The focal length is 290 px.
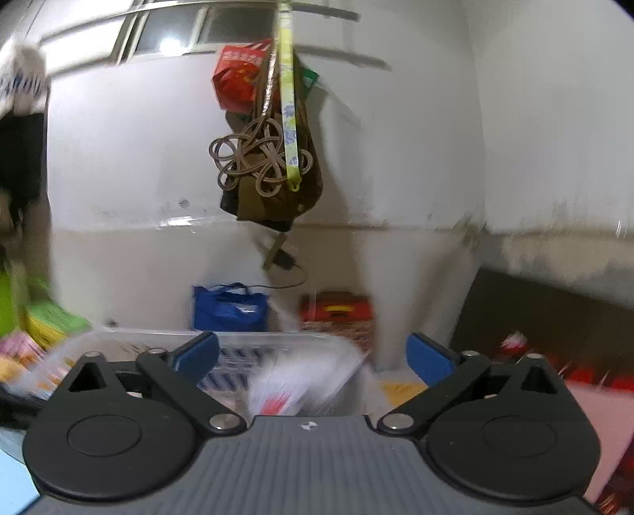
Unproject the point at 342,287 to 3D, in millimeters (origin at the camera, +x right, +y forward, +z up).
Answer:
(104, 1053, -76)

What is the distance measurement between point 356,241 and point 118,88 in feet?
3.659

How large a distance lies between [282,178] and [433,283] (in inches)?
29.31

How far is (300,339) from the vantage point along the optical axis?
27.8 cm

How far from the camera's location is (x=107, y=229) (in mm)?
869

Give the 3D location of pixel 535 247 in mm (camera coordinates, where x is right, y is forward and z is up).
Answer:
(782, 828, 68)

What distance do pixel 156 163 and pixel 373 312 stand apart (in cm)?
96.0

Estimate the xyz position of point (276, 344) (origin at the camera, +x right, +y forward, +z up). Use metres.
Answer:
(-0.036, 0.276, -0.075)

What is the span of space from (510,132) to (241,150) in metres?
1.013

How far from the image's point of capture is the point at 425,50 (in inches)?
38.46

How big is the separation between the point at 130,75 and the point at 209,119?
1.401ft

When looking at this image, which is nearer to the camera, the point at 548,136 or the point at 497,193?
the point at 548,136

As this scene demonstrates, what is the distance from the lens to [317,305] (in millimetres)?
1015

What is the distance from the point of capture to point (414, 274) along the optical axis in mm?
1096

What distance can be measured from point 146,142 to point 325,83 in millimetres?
688

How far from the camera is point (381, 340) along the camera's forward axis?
1.111 meters

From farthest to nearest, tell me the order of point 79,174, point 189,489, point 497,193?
point 497,193
point 79,174
point 189,489

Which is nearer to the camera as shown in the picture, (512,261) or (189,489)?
(189,489)

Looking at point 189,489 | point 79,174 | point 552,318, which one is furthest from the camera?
point 79,174

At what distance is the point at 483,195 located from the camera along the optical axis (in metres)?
1.109

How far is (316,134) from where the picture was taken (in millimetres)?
966

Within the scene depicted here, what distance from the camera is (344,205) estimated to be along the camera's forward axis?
3.341 ft

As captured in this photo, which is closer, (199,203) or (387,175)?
(199,203)
